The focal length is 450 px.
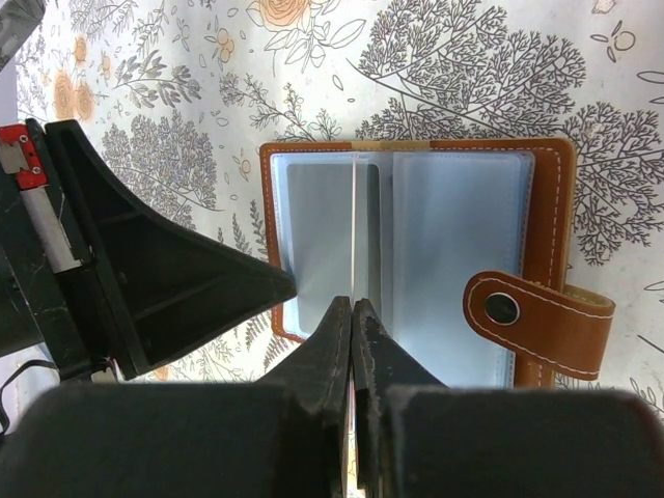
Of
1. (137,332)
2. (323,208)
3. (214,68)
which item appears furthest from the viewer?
(214,68)

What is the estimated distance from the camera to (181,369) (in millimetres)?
336

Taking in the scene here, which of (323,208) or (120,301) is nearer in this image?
(120,301)

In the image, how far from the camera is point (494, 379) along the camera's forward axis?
0.161m

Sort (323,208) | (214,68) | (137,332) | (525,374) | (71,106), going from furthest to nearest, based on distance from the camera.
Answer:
(71,106)
(214,68)
(323,208)
(137,332)
(525,374)

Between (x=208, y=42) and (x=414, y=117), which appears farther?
(x=208, y=42)

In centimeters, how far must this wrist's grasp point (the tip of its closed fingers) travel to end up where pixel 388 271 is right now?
4.3

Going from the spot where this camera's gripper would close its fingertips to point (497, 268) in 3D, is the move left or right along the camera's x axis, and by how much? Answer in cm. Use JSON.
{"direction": "right", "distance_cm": 5.0}

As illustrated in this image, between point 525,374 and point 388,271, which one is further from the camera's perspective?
point 388,271

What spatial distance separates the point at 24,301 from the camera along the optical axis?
0.515 ft

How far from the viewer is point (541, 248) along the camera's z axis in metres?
0.146

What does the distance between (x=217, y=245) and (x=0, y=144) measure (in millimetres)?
85

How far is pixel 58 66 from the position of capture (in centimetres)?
39.6

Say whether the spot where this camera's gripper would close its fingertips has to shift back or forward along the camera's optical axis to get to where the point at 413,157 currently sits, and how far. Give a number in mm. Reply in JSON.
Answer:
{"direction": "forward", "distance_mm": 18}

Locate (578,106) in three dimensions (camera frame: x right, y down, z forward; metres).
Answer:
(0.080, -0.046, 0.141)

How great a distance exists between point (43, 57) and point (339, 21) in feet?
1.143

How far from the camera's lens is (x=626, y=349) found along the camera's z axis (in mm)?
141

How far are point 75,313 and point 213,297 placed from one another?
2.21 inches

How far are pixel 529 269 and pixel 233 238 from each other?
0.573 feet

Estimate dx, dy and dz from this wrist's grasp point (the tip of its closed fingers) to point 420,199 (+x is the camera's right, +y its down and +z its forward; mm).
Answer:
(26, -39, 20)

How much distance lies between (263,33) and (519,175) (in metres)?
0.156

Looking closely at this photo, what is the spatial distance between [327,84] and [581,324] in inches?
5.81

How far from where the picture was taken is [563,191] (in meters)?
0.139

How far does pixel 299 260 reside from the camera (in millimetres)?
221

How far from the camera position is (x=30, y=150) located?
0.147m

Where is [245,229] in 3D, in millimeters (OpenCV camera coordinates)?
(-50, -11, 262)

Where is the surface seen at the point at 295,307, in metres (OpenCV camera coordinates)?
(-0.019, 0.030, 0.232)
